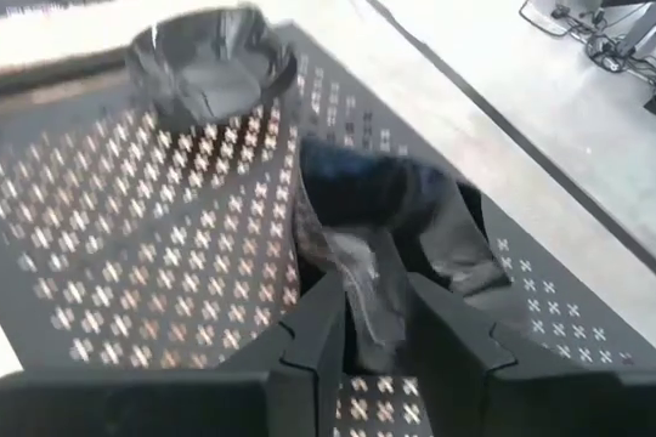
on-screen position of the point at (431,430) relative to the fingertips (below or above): below
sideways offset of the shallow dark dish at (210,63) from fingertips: 0.084 meters to the left
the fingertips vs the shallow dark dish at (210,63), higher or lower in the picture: lower
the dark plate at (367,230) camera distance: 0.197 meters
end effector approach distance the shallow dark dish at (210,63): 0.150 meters
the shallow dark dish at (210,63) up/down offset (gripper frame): 0.060 meters up
